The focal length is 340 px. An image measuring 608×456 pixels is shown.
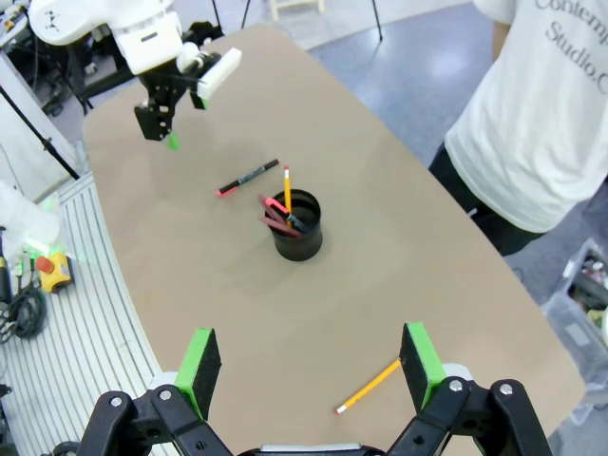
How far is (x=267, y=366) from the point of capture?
1.682 ft

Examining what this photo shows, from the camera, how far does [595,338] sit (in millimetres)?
1144

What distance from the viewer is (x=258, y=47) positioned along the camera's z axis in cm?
82.3

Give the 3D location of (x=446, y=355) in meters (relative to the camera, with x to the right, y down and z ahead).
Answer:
(0.225, 0.188, 0.497)

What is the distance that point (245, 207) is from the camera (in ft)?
2.056

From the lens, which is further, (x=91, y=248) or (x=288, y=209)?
(x=91, y=248)

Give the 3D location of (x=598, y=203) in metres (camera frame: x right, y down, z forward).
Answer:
(1.821, -0.209, 1.570)

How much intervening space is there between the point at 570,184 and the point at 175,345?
774mm

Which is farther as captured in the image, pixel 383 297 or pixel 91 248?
pixel 91 248

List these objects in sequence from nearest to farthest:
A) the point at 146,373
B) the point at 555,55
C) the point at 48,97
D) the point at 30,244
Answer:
the point at 555,55
the point at 146,373
the point at 30,244
the point at 48,97

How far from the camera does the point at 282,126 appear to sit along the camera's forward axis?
27.51 inches

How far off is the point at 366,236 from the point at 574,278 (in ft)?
4.335

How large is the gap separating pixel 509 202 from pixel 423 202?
0.223 metres

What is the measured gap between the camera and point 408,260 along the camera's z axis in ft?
1.853

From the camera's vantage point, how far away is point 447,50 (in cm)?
215.2

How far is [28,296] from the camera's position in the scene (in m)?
0.698

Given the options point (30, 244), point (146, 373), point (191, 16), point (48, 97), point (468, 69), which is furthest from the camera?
point (191, 16)

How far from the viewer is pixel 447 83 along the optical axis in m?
2.011

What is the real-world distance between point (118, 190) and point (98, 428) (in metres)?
0.705

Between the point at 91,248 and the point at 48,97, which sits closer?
the point at 91,248

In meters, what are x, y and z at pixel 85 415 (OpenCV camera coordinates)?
(-0.501, 0.408, 0.603)

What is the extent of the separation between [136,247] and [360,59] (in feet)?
6.873

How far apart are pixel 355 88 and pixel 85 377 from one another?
2.042m
